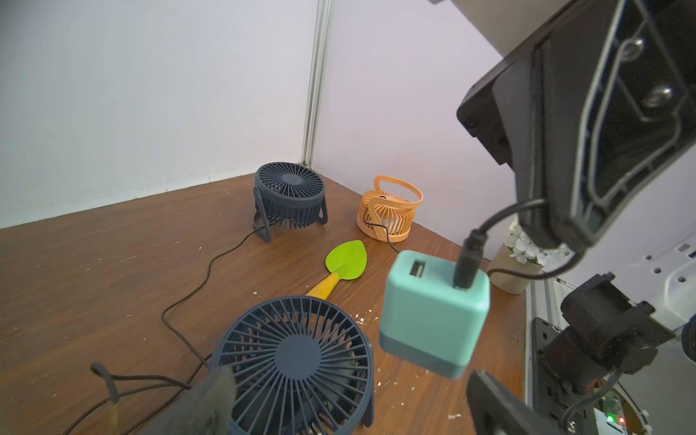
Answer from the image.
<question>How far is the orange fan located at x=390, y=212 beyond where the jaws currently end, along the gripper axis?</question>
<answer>Approximately 41.2 centimetres</answer>
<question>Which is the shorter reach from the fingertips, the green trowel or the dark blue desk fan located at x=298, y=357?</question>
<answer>The dark blue desk fan</answer>
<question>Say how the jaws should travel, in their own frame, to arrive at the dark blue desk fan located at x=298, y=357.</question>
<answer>4.0 centimetres left, 8.4 centimetres down, 7.1 centimetres forward</answer>
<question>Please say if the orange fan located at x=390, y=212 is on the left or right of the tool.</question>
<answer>Right</answer>
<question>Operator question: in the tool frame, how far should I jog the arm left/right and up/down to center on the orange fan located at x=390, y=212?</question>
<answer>9.0 centimetres right, 10.8 centimetres down</answer>
